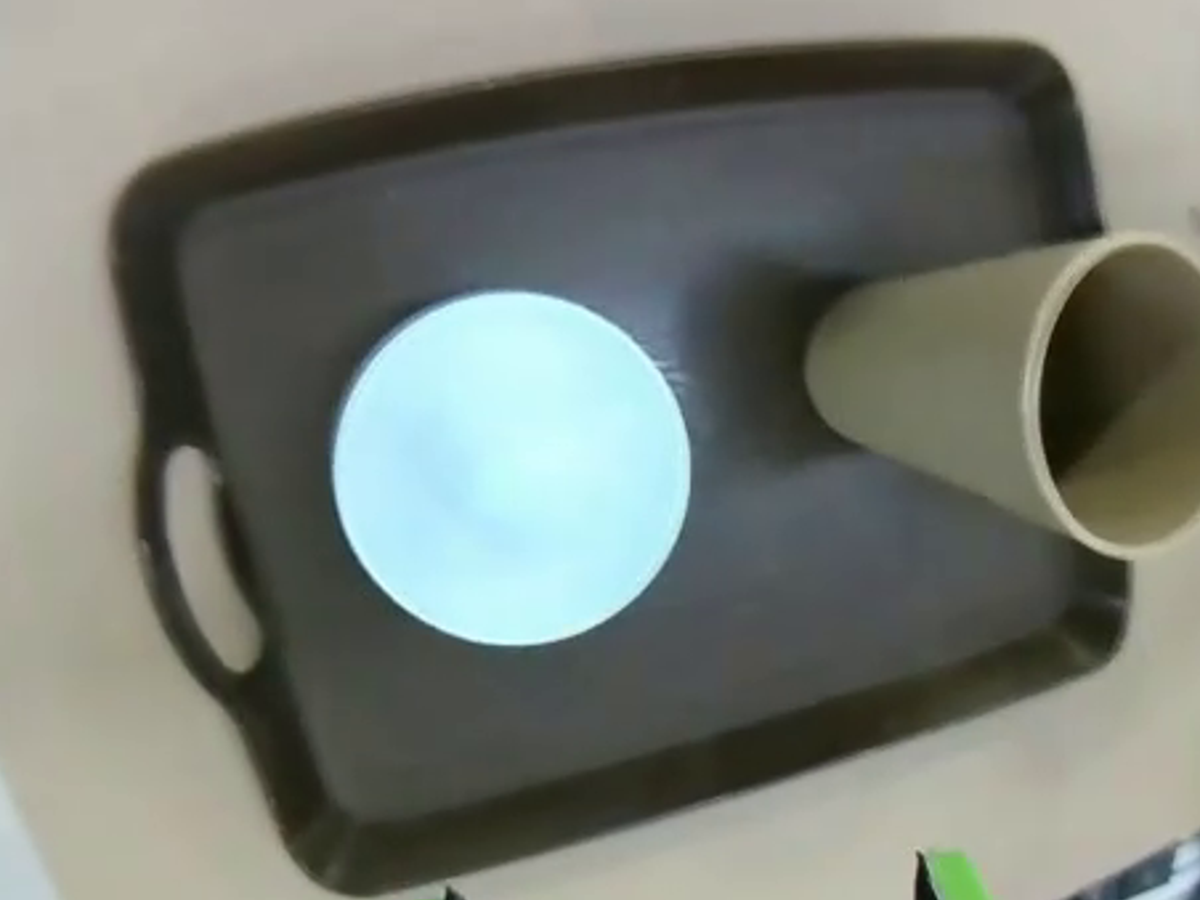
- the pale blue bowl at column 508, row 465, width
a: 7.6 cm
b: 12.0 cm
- b
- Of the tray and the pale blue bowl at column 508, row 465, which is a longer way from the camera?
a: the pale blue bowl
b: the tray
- b
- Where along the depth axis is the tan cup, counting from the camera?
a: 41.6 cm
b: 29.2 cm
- b
